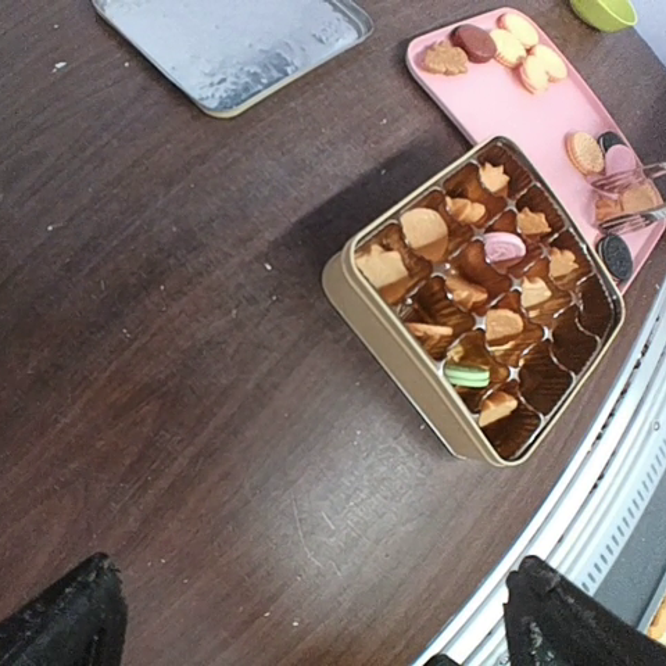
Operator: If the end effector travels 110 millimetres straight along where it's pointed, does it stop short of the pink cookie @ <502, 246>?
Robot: yes
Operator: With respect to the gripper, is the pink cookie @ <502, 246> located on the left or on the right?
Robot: right
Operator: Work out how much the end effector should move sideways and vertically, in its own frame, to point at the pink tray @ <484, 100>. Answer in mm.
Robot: 158 millimetres to the right / 142 millimetres up
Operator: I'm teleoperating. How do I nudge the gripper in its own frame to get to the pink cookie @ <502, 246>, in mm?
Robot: 132 millimetres to the right / 26 millimetres up / 246 millimetres forward
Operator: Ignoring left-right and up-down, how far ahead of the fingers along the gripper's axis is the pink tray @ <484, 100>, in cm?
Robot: 37.4 centimetres
